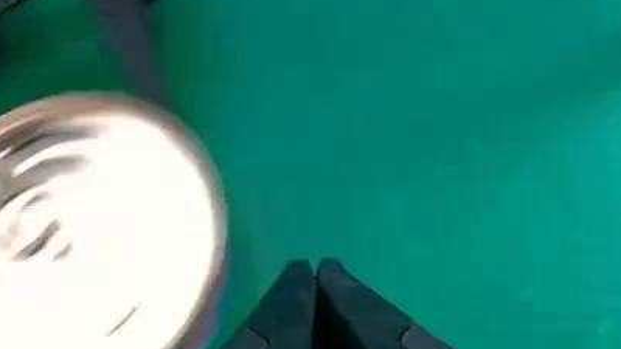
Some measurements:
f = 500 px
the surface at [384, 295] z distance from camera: 160mm
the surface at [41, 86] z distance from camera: 193mm
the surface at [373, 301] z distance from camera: 83mm
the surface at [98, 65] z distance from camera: 197mm
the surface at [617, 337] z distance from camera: 155mm
